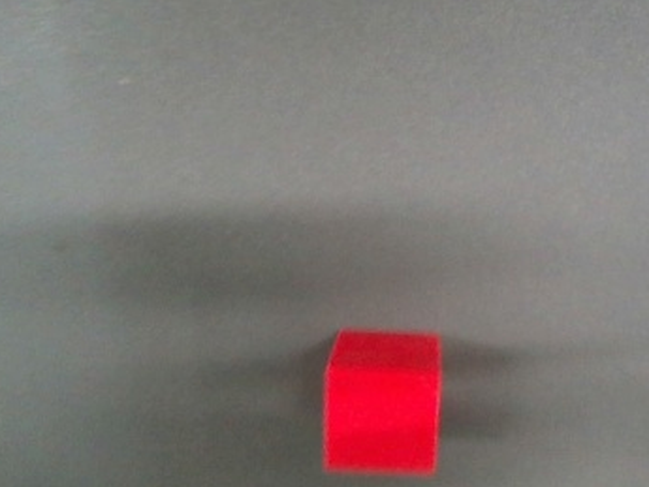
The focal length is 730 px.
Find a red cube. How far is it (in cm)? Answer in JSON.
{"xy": [384, 377], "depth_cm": 22.1}
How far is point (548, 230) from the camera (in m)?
0.25
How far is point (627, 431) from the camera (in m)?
0.27
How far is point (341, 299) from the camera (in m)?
0.25
